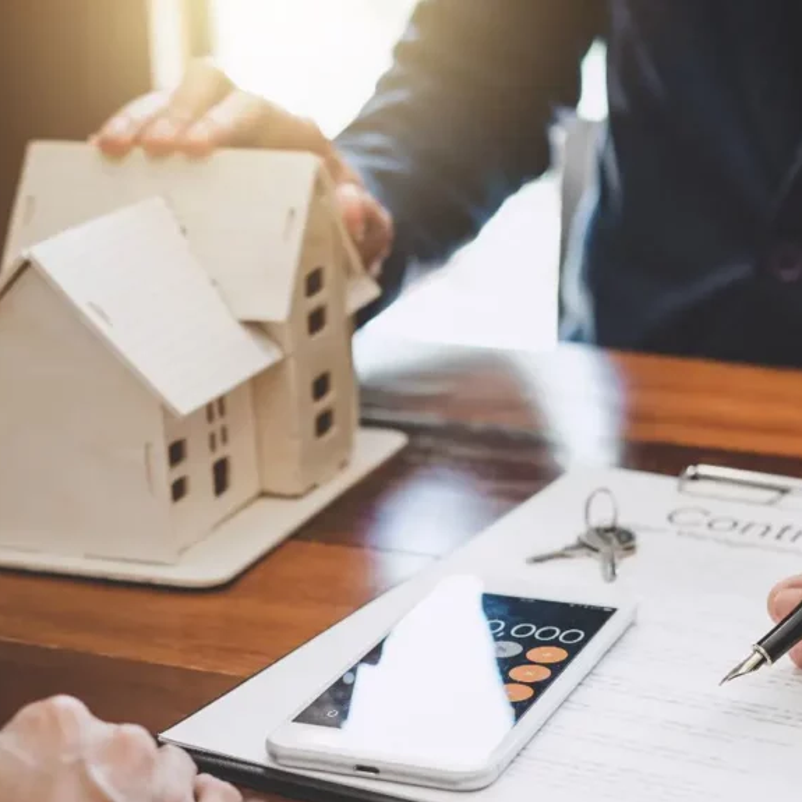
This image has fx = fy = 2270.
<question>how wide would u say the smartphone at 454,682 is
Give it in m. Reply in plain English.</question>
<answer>The smartphone at 454,682 has a width of 0.060 metres.</answer>
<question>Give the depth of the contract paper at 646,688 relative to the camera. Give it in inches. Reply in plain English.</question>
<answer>The contract paper at 646,688 has a depth from the camera of 28.9 inches.</answer>
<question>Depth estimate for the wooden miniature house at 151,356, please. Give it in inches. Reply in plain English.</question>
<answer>The distance from the camera to the wooden miniature house at 151,356 is 32.1 inches.</answer>
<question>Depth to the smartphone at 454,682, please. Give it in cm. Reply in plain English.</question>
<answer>Measured from the camera, the smartphone at 454,682 is 72.3 centimetres away.</answer>
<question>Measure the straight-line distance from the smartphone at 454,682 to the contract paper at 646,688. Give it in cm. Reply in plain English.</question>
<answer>In the real scene, the smartphone at 454,682 and the contract paper at 646,688 are separated by 6.3 centimetres, point to point.</answer>
